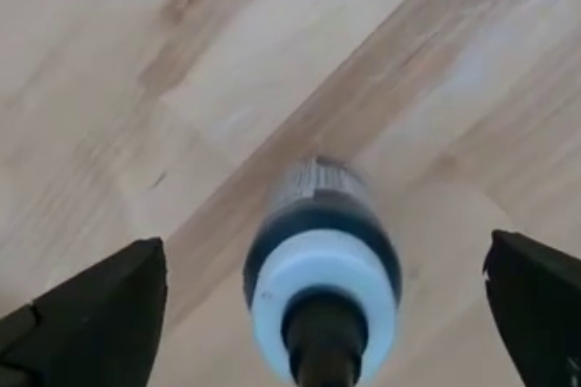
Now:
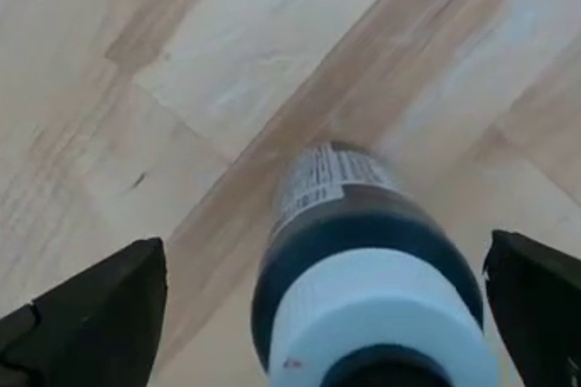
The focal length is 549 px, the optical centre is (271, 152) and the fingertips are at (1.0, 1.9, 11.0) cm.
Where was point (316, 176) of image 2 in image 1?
[298, 183]
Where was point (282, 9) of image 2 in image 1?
[284, 49]
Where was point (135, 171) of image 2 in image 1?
[158, 171]
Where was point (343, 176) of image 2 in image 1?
[317, 184]
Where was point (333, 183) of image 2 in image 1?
[309, 189]
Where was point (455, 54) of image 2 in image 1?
[418, 93]
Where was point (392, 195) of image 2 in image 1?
[348, 195]
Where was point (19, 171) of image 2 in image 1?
[64, 166]
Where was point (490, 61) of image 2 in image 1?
[446, 100]
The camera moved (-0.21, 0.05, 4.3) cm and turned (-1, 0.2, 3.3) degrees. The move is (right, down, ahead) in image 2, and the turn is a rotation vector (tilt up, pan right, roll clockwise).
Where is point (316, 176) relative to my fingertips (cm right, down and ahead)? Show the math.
Same point in image 1: (298, 183)
Lens distortion: small
With the camera's turn undone = (298, 183) rotated by (1, -0.2, -3.3) degrees = (298, 172)
Parallax in x = 298 - 316 = -18 px
Pixels from centre = 298 - 271 = 27 px
Depth = (focal length × move right - pixels from centre × move ahead) / parallax = (549 × (-0.21) - 27 × 4.3) / (-18) = (-115.29 - 116.1) / (-18) = -231.39 / (-18) = 12.9 cm
Right of the camera = (x - centre x) × depth / focal length = (316 - 271) × 12.9 / 549 = 1.1 cm
Down from the camera = (y - centre y) × depth / focal length = (176 - 152) × 12.9 / 549 = 0.6 cm
From the fingertips = (right, down, depth) - fingertips = (1.1, 0.6, 12.9) - (1.0, 1.9, 11.0) = (0.1, -1.3, 1.9) cm
Between the fingers? no
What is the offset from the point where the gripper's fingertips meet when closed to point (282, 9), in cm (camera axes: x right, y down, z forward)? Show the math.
Same point in image 1: (284, 49)
Lens distortion: small
With the camera's turn undone = (284, 49) rotated by (1, -0.2, -3.3) degrees = (276, 39)
Parallax in y = 39 - 9 = 30 px
Pixels from centre = 39 - 152 = -113 px
Depth = (focal length × move down - pixels from centre × move ahead) / parallax = (549 × 0.05 - (-113) × 4.3) / 30 = (27.45 - (-485.9)) / 30 = 513.35 / 30 = 17.1 cm
Right of the camera = (x - centre x) × depth / focal length = (282 - 271) × 17.1 / 549 = 0.3 cm
Down from the camera = (y - centre y) × depth / focal length = (9 - 152) × 17.1 / 549 = -4.5 cm
From the fingertips = (right, down, depth) - fingertips = (0.3, -4.5, 17.1) - (1.0, 1.9, 11.0) = (-0.7, -6.4, 6.1) cm
Between the fingers? no
